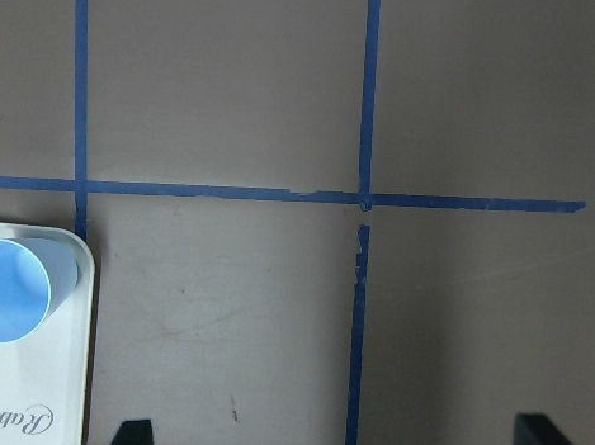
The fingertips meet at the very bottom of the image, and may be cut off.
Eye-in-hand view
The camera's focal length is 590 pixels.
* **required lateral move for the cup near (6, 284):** Left.
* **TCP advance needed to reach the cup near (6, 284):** 0.32 m.
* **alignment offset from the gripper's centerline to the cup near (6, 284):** 0.24 m to the left and 0.03 m down.
